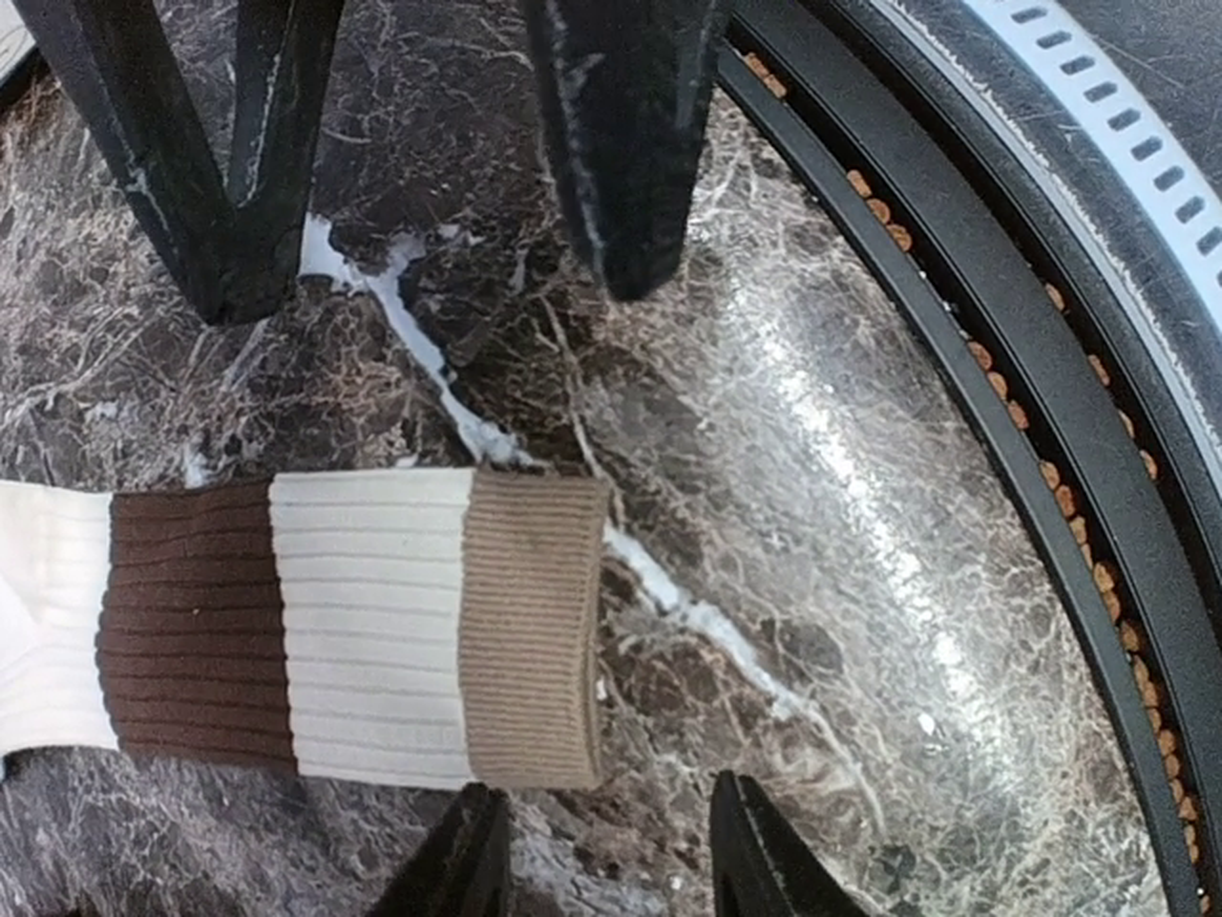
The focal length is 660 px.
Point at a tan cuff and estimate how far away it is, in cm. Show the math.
Pixel: (531, 543)
Opposite edges: (461, 629), (595, 633)
Size in pixels = √((595 − 461)² + (633 − 629)²) = 134 px
True size ≈ 2.9 cm
Distance = focal length × true size ÷ size in pixels = 660 × 2.9 ÷ 134 = 14.3 cm
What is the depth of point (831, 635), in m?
0.126
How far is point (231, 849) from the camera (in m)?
0.133
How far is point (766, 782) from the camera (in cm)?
12.3
